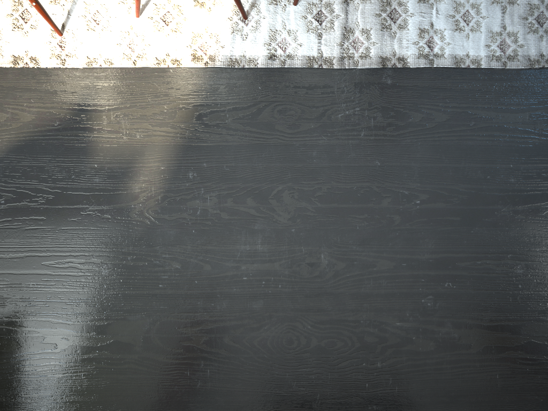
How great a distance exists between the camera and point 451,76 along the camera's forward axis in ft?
5.62

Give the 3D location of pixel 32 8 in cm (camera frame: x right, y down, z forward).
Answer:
(-87, -71, 171)

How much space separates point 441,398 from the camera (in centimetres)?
171

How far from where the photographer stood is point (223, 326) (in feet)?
5.62

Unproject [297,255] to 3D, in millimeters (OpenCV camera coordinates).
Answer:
(86, 179, 1714)

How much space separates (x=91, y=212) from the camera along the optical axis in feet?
5.62

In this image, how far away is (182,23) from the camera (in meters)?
1.71

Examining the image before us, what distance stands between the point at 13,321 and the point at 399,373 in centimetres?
141

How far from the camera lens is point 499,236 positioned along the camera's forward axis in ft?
5.62

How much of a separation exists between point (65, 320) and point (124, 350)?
0.24 metres

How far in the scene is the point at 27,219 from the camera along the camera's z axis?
1.71 meters

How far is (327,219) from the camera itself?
171cm

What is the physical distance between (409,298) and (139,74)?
1.27 metres

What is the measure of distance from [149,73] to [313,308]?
1.04 m

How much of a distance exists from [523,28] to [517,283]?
916 mm

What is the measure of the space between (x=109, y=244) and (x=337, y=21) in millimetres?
1149

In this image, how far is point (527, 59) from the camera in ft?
5.60

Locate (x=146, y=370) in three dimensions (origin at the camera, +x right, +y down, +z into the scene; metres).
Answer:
(-0.46, 0.59, 1.71)
